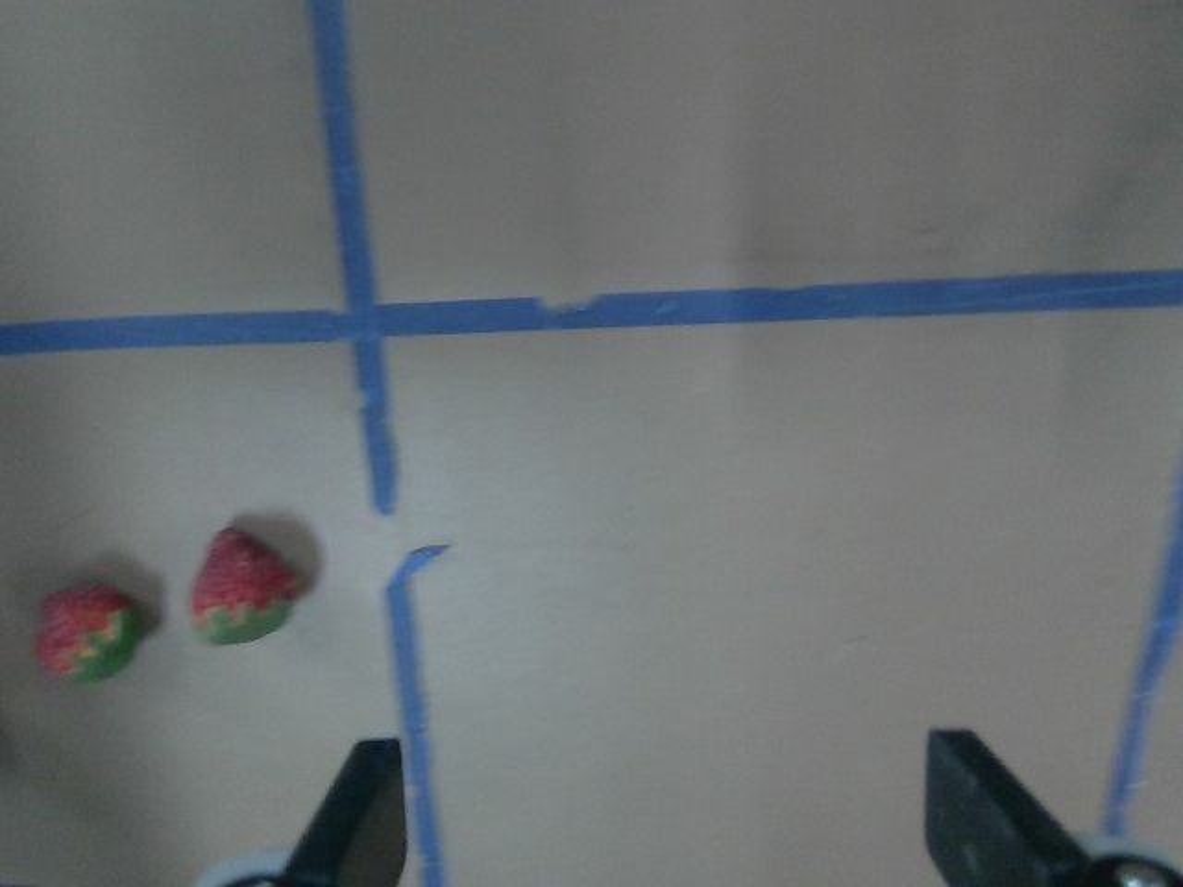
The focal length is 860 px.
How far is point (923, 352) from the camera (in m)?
0.242
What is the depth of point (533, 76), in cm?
22.9
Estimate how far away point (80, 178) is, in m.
0.253
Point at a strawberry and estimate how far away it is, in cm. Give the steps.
Position in the image: (244, 592)
Endpoints: (219, 644), (265, 546)
Size in pixels = √((265 − 219)² + (644 − 546)²) = 108 px
Physical size ≈ 3.4 cm
Depth = focal length × physical size / size in pixels = 860 × 3.4 / 108 = 27.1 cm
